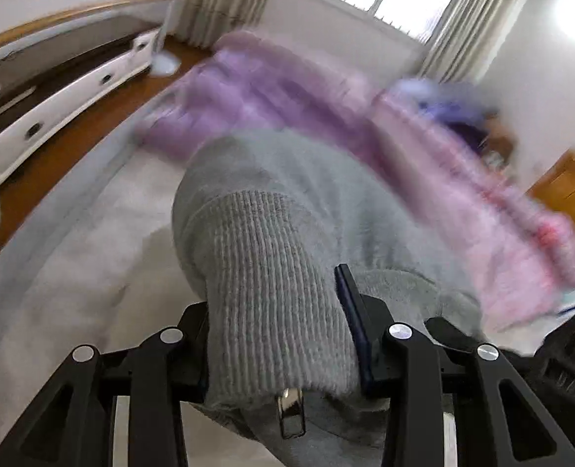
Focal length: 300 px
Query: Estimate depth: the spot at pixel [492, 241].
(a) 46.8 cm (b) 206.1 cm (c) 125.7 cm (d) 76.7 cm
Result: (d) 76.7 cm
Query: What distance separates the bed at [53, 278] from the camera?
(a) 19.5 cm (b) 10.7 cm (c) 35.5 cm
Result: (c) 35.5 cm
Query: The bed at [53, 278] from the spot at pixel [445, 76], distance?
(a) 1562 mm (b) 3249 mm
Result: (b) 3249 mm
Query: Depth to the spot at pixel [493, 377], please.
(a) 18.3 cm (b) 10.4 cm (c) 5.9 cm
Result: (c) 5.9 cm
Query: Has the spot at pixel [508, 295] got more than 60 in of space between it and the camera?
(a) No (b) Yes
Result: (a) No
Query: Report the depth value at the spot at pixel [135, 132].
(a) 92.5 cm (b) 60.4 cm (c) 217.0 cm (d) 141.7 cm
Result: (b) 60.4 cm
